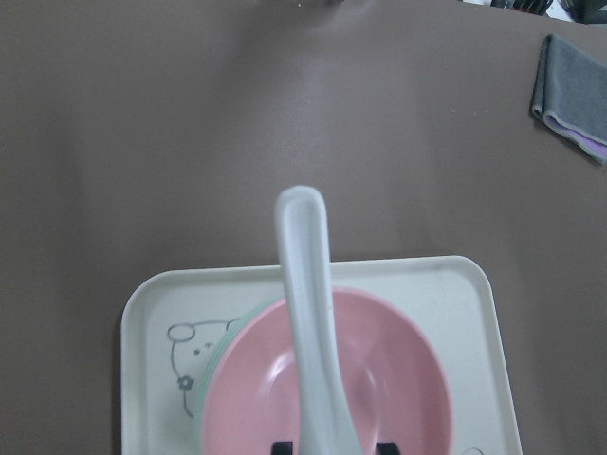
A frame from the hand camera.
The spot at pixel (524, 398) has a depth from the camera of 397 mm.
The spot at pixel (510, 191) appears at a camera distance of 452 mm.
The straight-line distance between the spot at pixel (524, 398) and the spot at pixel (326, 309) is 300 mm.
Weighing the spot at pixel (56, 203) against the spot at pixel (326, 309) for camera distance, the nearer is the spot at pixel (326, 309).
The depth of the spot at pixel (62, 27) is 333 mm.
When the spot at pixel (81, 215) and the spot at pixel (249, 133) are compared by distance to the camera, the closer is the spot at pixel (81, 215).
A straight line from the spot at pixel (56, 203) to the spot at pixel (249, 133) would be 154 mm long.
